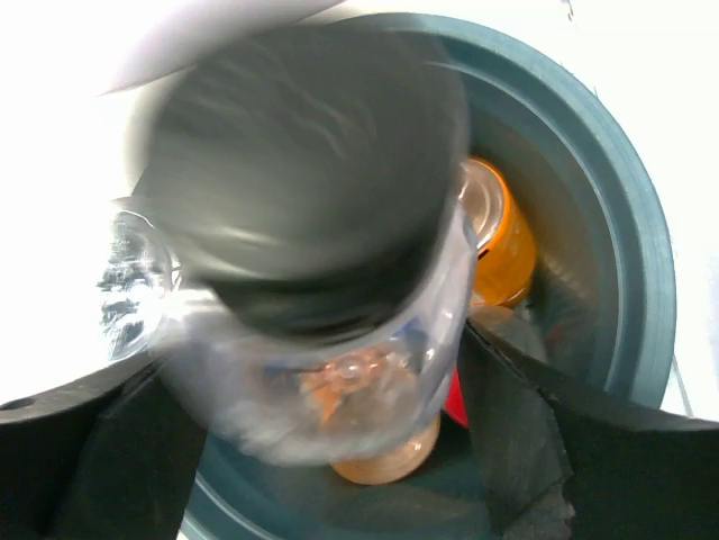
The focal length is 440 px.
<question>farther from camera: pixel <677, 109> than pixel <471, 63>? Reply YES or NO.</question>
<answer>YES.</answer>
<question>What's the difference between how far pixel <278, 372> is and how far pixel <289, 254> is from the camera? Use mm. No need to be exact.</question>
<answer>About 20 mm.</answer>
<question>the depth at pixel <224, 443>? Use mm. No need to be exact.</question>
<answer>About 204 mm.</answer>
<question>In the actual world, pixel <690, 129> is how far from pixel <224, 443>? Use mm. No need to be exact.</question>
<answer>About 412 mm.</answer>
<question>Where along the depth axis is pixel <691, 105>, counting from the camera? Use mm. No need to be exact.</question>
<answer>About 354 mm.</answer>
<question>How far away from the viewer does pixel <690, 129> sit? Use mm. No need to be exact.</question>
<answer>About 352 mm.</answer>
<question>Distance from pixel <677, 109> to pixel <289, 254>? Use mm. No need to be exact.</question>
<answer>About 408 mm.</answer>
